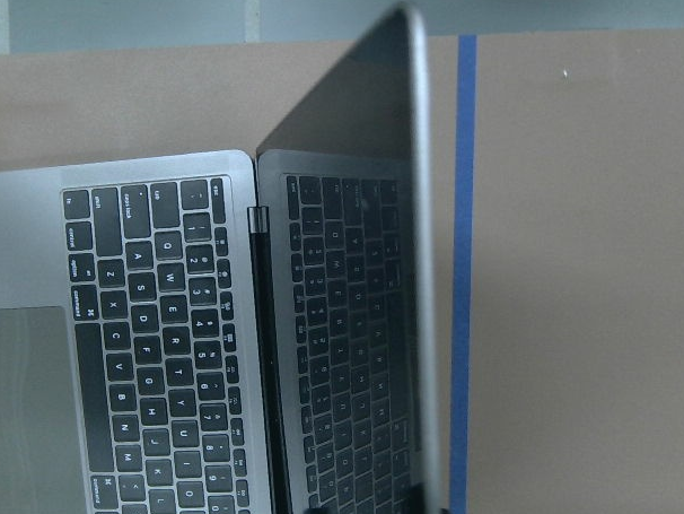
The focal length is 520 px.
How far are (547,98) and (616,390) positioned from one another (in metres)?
0.171

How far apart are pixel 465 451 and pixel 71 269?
0.262m

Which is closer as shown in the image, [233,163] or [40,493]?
[233,163]

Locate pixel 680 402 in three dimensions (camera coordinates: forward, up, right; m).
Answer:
(0.298, -0.083, 0.192)

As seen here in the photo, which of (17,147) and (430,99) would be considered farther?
(17,147)

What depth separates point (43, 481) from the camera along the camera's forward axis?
33.0 cm

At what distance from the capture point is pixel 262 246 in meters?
0.306

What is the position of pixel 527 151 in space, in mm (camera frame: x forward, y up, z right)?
(299, 60, 106)

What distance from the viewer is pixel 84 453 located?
1.068 feet

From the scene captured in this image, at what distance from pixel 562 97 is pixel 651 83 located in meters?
0.047

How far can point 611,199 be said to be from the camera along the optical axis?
29.5cm

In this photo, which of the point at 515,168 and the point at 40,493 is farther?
the point at 40,493

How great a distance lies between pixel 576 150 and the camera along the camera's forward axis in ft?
0.970

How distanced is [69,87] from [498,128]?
0.861ft

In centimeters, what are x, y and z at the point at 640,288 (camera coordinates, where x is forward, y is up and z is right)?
(29.6, -1.8, 16.8)

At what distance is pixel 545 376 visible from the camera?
306mm

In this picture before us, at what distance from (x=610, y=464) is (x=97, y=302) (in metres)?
0.318

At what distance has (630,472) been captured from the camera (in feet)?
0.996

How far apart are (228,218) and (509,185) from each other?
16.4 centimetres

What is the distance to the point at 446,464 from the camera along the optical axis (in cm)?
31.5

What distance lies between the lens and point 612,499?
306mm
